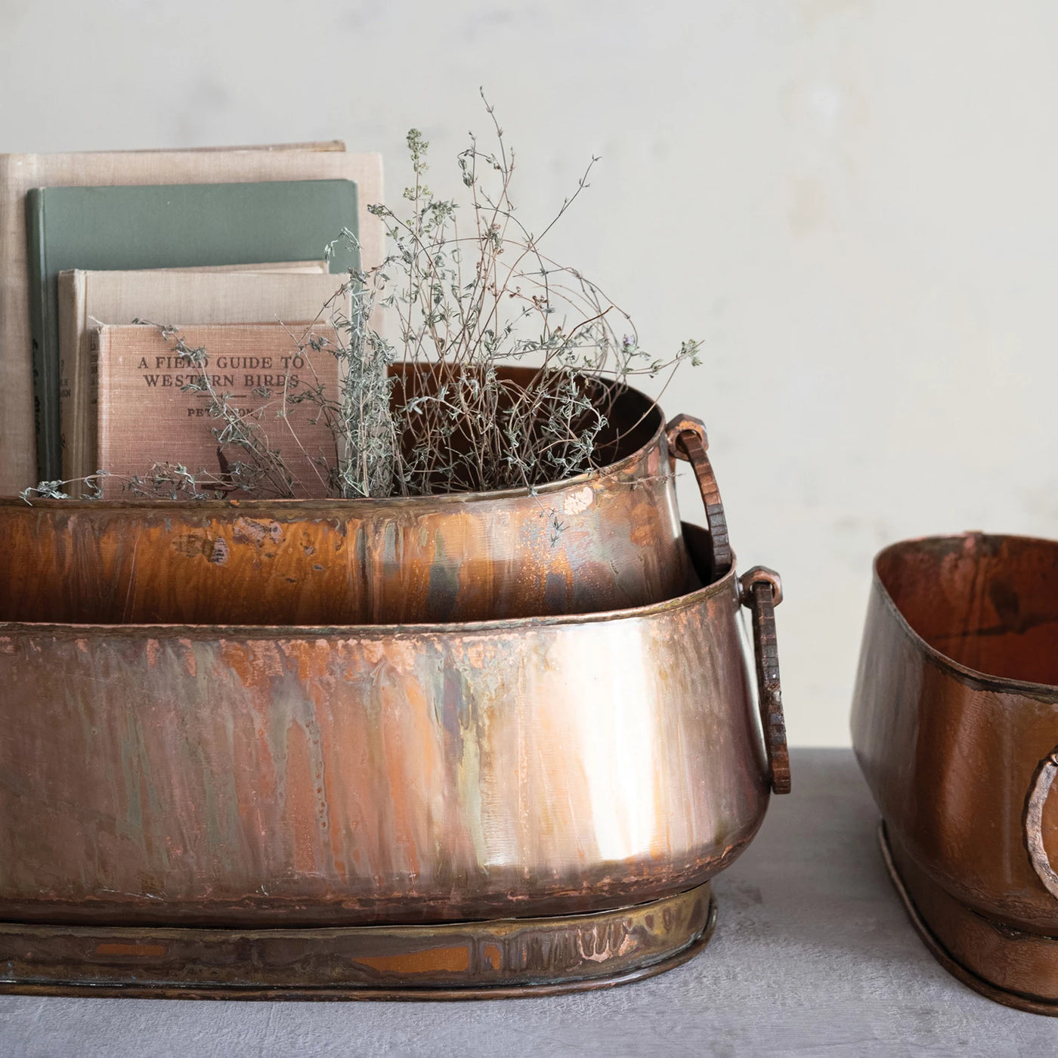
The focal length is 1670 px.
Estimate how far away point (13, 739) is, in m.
0.696
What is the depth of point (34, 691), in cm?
69.3
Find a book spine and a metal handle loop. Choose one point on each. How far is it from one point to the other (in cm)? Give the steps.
Book spine: pixel (40, 344), depth ≈ 82.1 cm
Metal handle loop: pixel (768, 669), depth ≈ 75.4 cm
Offset in the image plane ≈ 38.0 cm
Depth offset = 82.1 - 75.4 = 6.7 cm
Total distance = sqrt(offset in the image plane^2 + depth offset^2) = sqrt(38.0^2 + 6.7^2) = 38.6 cm
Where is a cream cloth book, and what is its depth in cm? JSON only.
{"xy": [169, 309], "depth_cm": 80.4}
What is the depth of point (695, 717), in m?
0.718
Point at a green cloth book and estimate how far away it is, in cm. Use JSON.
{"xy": [166, 243], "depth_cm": 83.0}
